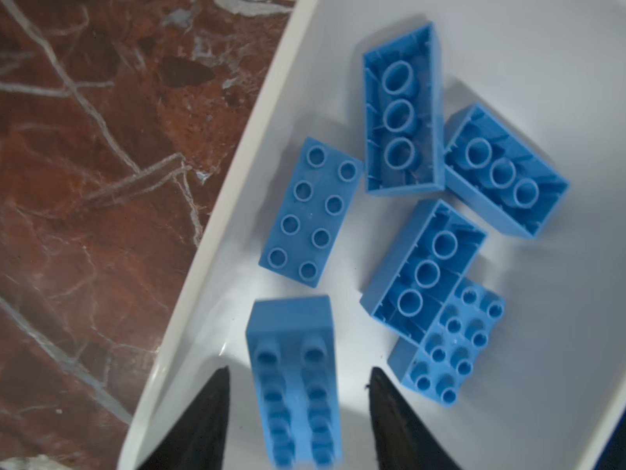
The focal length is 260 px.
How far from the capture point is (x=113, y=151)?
0.446 feet

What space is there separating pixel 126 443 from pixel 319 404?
0.068 m

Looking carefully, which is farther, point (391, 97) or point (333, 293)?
point (333, 293)

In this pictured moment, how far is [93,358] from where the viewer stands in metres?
0.146

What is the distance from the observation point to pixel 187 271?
14.6 centimetres

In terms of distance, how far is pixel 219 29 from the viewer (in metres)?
0.136

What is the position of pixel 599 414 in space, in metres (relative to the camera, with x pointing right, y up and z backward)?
(0.106, -0.063, -0.105)

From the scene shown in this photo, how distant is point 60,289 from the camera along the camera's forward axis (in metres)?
0.140

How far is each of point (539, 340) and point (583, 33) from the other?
0.393ft

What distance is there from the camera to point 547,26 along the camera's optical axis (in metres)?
0.104

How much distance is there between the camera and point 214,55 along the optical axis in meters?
0.137

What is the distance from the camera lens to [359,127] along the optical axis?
5.78 inches

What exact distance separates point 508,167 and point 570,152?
33 millimetres

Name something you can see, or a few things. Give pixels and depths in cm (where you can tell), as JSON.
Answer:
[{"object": "blue brick", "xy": [290, 333]}, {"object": "white tub", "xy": [594, 122], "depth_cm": 12.5}]

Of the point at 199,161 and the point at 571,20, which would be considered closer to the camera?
the point at 571,20

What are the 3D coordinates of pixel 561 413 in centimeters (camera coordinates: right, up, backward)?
(10.0, -6.8, -11.3)

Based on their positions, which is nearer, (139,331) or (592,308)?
(592,308)

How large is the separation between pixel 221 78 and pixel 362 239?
113 mm
